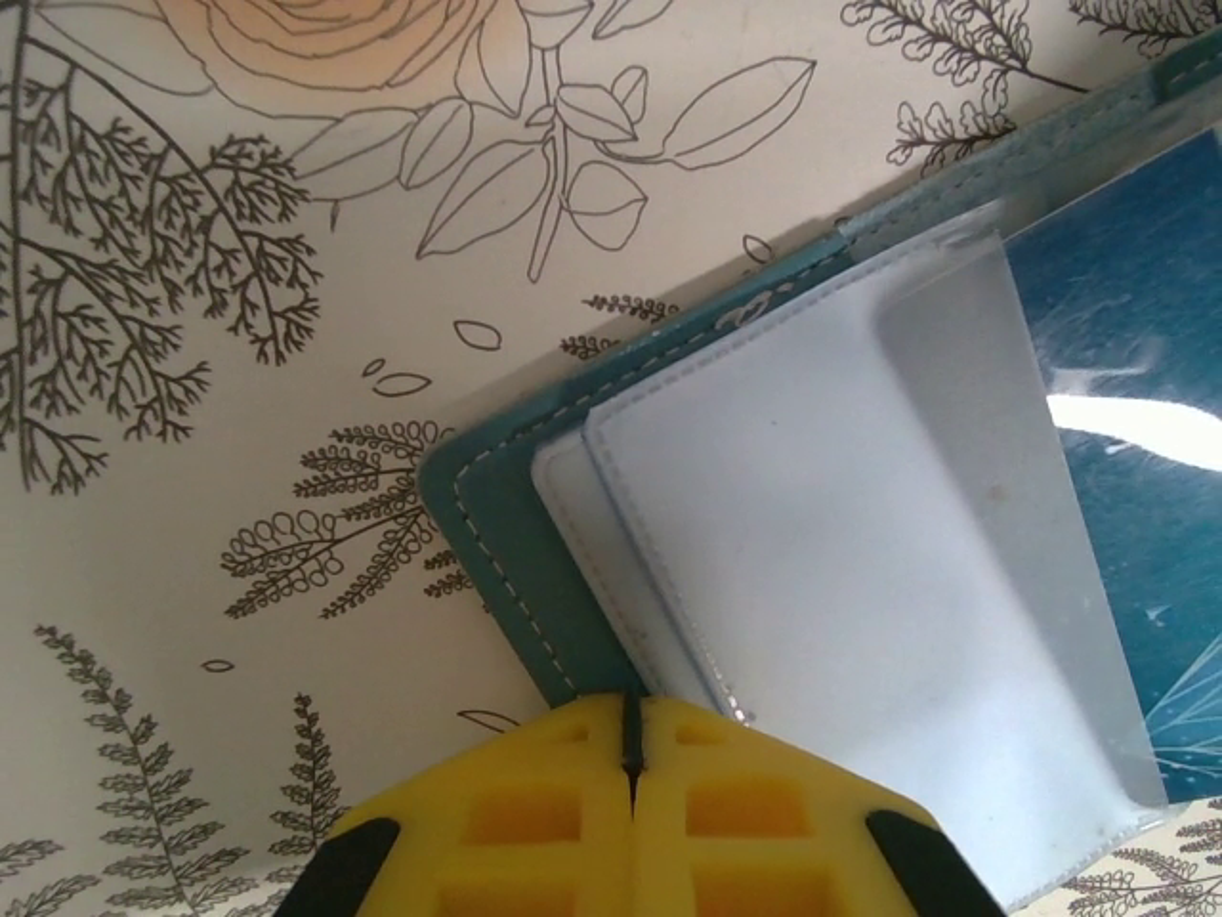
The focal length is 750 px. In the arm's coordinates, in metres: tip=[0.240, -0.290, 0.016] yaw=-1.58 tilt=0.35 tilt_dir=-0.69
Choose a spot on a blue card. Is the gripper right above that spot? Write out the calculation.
Blue card: at (1146, 461)
Spot straight below the gripper: (626, 720)
Offset right in the picture: about 0.074 m
Offset up in the picture: about 0.031 m
Picture right, in the arm's axes = (cos(yaw), sin(yaw)) = (cos(-1.58), sin(-1.58)) = (-0.009, -1.000)
Picture up, in the arm's axes = (-sin(yaw), cos(yaw)) = (1.000, -0.009)
Move = offset right * picture right + offset up * picture up = 0.074 * (-0.009, -1.000) + 0.031 * (1.000, -0.009) = (0.030, -0.074) m
New position = tip + move = (0.240, -0.290) + (0.030, -0.074) = (0.270, -0.364) m
Length of the move = sqrt(0.030^2 + (-0.074)^2) = 0.080 m
Lined up (within 0.02 m)? 0.080 >= 0.02, so no
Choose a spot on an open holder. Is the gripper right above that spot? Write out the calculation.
Open holder: at (501, 526)
Spot straight below the gripper: (626, 720)
Offset right in the picture: about -0.015 m
Offset up in the picture: about 0.027 m
Picture right, in the arm's axes = (cos(yaw), sin(yaw)) = (cos(-1.58), sin(-1.58)) = (-0.009, -1.000)
Picture up, in the arm's axes = (-sin(yaw), cos(yaw)) = (1.000, -0.009)
Move = offset right * picture right + offset up * picture up = -0.015 * (-0.009, -1.000) + 0.027 * (1.000, -0.009) = (0.027, 0.015) m
New position = tip + move = (0.240, -0.290) + (0.027, 0.015) = (0.267, -0.275) m
Length of the move = sqrt(0.027^2 + 0.015^2) = 0.031 m
Lined up (within 0.02 m)? 0.031 >= 0.02, so no
